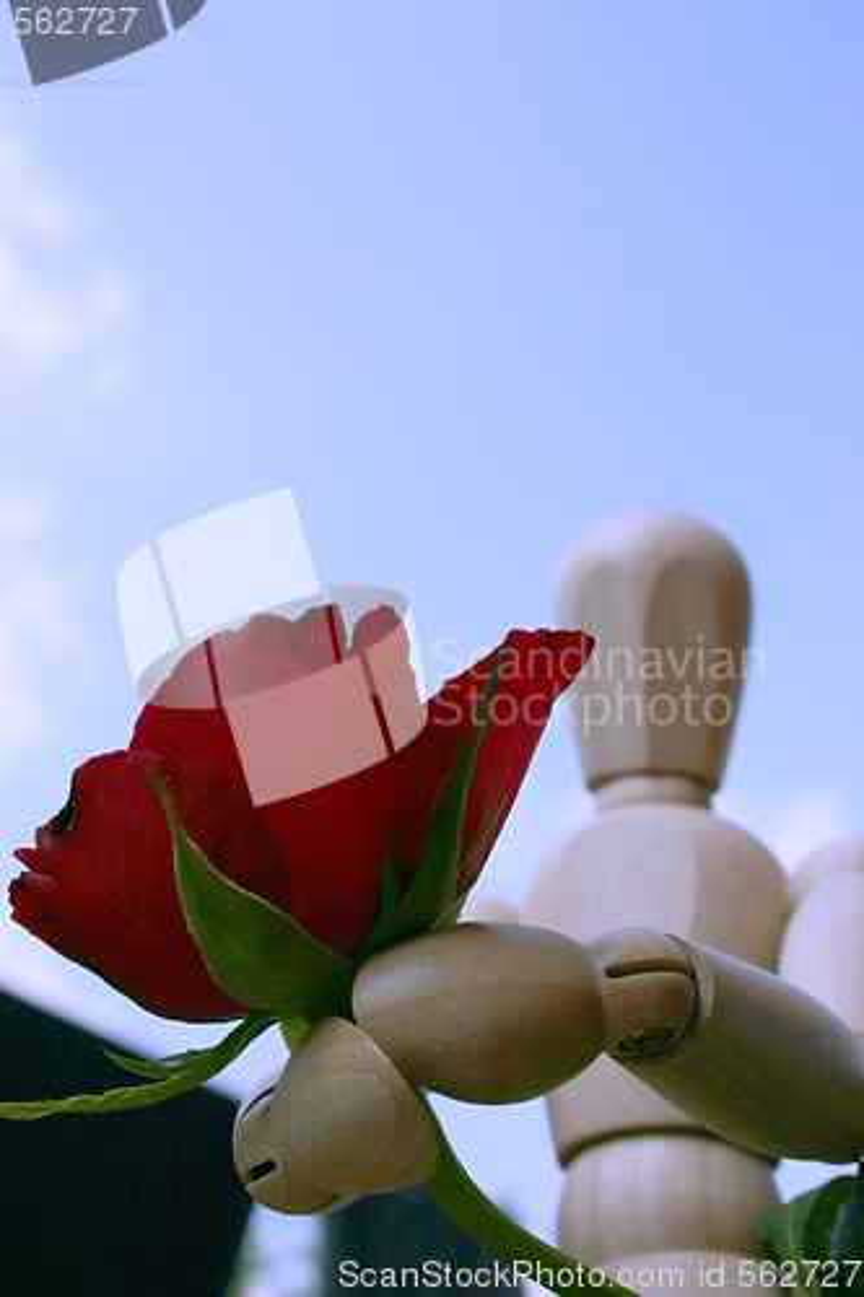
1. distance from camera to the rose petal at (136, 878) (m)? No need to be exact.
It's roughly 0.25 m from the lens.
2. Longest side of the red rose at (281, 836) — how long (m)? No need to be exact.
It's 0.06 m long.
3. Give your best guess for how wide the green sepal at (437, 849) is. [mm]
It's about 8 mm across.
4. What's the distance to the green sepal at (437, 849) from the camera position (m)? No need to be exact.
0.25 m, roughly.
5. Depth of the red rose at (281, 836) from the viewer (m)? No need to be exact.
It's roughly 0.25 m from the lens.
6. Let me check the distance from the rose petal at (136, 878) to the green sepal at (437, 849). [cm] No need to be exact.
I get 3 cm.
